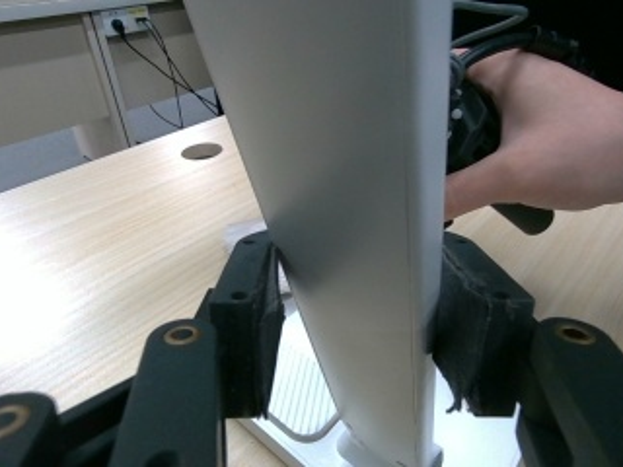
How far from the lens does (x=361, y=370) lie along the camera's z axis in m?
0.107

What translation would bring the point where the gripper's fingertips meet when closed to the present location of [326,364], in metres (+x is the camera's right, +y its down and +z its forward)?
(-0.007, 0.033, 0.015)

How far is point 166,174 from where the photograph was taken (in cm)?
46.4

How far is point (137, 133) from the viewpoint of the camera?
223.7cm

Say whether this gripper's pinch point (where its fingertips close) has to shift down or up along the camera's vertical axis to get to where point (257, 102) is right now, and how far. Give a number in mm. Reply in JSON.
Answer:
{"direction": "up", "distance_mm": 27}

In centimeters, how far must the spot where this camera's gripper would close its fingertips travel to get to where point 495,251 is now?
25.6

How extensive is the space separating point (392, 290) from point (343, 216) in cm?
1.7

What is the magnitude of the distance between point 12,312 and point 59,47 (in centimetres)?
142.9

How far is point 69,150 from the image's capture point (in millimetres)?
2150

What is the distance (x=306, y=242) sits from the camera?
83 mm

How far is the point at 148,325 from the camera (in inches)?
11.03

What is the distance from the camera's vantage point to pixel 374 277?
7.7 cm

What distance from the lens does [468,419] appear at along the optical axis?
20.3 cm

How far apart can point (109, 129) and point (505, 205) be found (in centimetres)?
174.9

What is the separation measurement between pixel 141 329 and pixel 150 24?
5.211 feet

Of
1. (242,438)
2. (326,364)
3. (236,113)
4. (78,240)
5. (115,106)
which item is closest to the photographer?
(236,113)

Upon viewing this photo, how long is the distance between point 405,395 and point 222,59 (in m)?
0.080

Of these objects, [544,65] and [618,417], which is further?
[544,65]

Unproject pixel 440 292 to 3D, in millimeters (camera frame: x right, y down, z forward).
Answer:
(26, 12, 85)

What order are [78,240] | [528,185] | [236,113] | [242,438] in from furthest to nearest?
[78,240] > [242,438] > [528,185] > [236,113]

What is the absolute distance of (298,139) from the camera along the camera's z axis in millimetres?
66

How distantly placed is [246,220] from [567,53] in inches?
10.51

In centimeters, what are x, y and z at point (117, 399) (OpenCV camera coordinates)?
(-3.1, 2.6, 6.6)

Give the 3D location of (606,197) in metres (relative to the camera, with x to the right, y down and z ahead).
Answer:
(0.132, -0.016, 0.186)

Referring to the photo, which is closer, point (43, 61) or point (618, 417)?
point (618, 417)

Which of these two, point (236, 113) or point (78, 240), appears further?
point (78, 240)

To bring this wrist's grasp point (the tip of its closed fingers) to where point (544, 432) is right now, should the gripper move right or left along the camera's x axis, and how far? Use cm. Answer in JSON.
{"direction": "right", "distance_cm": 2.6}
